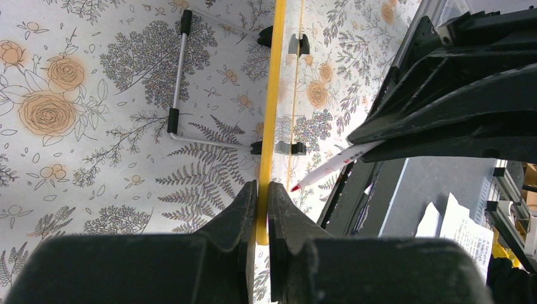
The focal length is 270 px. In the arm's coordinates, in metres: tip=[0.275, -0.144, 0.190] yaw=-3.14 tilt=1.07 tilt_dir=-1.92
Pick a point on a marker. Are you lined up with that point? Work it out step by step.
Marker: pixel (354, 151)
Going straight down, the gripper lands at: (181, 184)
Offset right in the image ≈ 0.074 m
Offset up in the image ≈ 0.025 m
Image right, in the arm's axes = (cos(yaw), sin(yaw)) = (cos(-3.14), sin(-3.14)) = (-1.000, -0.002)
Image up, in the arm's axes = (-sin(yaw), cos(yaw)) = (0.002, -1.000)
Move = offset right × image right + offset up × image up = 0.074 × (-1.000, -0.002) + 0.025 × (0.002, -1.000) = (-0.074, -0.025) m
New position = tip + move = (0.275, -0.144) + (-0.074, -0.025) = (0.201, -0.169) m
Length of the move = √((-0.074)² + (-0.025)²) = 0.078 m
Lined up (within 0.02 m)? 0.078 ≥ 0.02, so no
